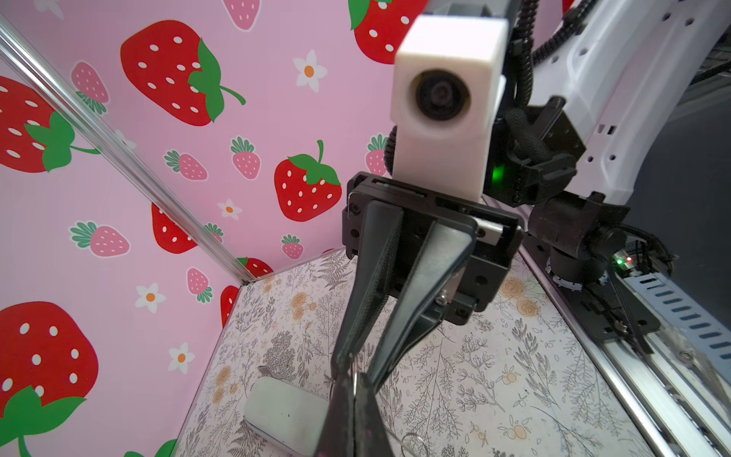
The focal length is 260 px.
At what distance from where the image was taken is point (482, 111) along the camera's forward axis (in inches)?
3.61

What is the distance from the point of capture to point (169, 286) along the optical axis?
2.040 feet

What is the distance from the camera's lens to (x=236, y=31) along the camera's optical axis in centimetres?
46.2

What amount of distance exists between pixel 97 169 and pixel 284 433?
2.099 feet

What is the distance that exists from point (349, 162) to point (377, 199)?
49.2 cm

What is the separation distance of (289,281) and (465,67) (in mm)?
671

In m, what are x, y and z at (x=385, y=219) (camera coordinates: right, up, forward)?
(0.016, 0.010, 0.134)

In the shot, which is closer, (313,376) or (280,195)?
(313,376)

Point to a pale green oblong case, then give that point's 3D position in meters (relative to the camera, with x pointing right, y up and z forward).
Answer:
[284,411], at (-0.108, -0.248, 0.396)

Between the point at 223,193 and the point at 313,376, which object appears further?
the point at 223,193

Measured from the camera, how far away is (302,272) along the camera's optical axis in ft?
2.29

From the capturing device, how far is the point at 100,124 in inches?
21.97

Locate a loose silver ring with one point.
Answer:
(415,445)

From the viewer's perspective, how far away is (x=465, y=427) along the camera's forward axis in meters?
0.33

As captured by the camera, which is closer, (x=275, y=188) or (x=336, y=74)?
(x=336, y=74)

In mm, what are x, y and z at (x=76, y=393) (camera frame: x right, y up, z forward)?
(-465, -238, 424)

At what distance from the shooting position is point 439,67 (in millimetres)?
88

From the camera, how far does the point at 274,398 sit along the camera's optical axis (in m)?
0.42

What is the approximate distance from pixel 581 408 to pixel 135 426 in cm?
71.5
